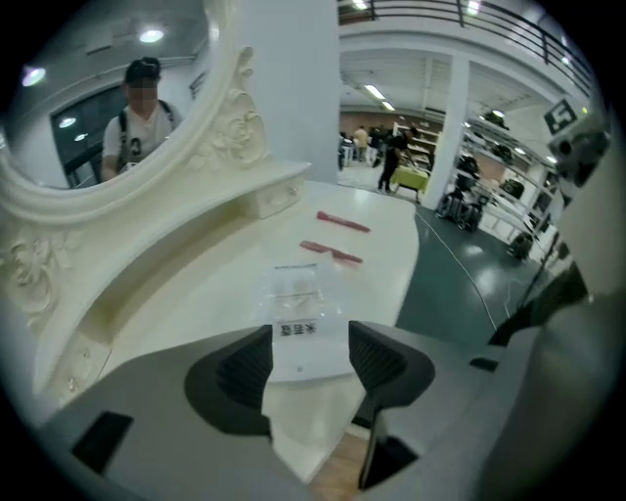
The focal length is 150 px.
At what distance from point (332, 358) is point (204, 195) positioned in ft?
1.04

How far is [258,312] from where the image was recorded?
0.17 metres

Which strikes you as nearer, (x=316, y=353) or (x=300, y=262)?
(x=316, y=353)

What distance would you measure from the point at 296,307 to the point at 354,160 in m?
5.58

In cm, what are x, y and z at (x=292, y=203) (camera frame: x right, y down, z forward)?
(-4.5, -12.5, 36.0)

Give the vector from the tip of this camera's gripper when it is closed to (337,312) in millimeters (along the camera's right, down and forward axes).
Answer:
(24, 17, 53)

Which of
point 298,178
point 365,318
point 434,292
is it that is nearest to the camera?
point 365,318

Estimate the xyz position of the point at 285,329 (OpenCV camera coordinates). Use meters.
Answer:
(-0.028, 0.085, 0.151)

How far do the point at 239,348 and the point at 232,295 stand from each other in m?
0.14

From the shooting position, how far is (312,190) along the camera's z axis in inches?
17.29

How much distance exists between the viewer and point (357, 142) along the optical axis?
408.4cm

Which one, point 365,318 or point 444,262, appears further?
point 444,262

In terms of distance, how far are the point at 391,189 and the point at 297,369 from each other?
135.59 inches

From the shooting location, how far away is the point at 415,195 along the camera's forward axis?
2.47 metres

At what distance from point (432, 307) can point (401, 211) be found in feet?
3.39

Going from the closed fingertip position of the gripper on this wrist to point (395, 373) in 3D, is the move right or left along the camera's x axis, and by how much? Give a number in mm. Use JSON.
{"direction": "right", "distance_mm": 30}

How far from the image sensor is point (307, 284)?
0.19 meters

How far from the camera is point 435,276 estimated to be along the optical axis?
1085 millimetres

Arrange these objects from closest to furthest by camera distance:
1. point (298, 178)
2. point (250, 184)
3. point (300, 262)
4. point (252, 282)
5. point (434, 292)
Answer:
point (252, 282), point (300, 262), point (250, 184), point (298, 178), point (434, 292)

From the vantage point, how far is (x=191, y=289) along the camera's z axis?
0.19 meters

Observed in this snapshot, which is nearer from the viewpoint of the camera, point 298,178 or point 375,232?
point 375,232

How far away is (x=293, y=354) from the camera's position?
5.16 inches

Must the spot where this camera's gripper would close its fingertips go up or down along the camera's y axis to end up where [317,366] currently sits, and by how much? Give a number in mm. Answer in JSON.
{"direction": "down", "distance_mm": 57}

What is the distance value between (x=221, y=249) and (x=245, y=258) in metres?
0.06

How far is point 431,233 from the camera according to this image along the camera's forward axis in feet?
5.01

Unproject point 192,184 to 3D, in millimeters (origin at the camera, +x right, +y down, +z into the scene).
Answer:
(-244, -140, 240)

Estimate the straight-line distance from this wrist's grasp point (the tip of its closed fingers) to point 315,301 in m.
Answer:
0.07
